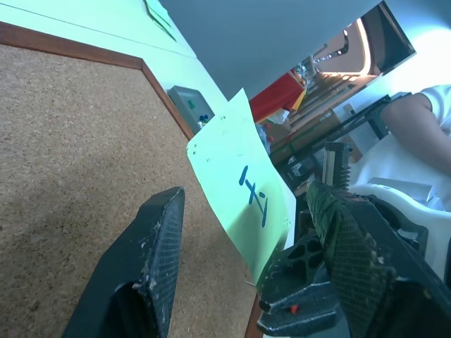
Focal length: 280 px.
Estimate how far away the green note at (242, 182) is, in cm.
12.1
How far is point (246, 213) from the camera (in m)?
0.112
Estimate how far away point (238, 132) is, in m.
0.129
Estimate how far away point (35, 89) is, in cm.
17.1
